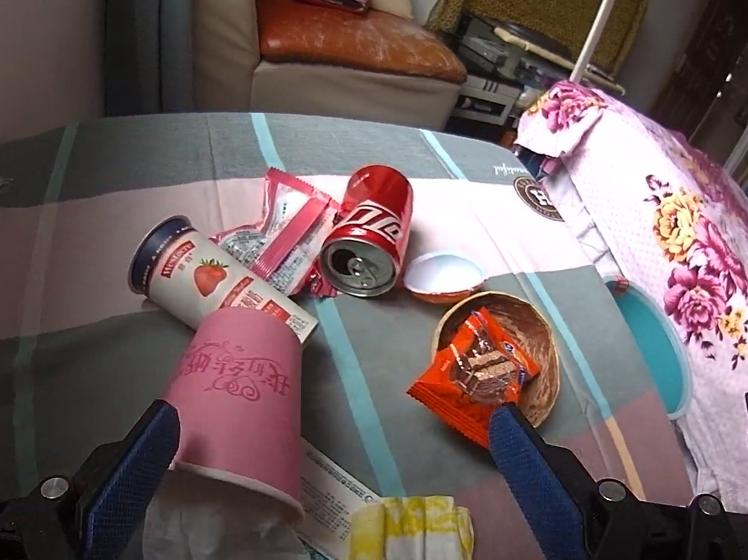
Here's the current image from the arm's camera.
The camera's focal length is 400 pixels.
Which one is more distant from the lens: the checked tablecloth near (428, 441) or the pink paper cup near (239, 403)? checked tablecloth
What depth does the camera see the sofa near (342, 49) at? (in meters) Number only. 0.884
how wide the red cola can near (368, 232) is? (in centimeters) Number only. 5.2
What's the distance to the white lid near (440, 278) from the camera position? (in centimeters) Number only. 29.6
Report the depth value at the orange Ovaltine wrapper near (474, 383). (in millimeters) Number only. 207
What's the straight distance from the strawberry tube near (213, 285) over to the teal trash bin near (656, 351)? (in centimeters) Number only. 65.4
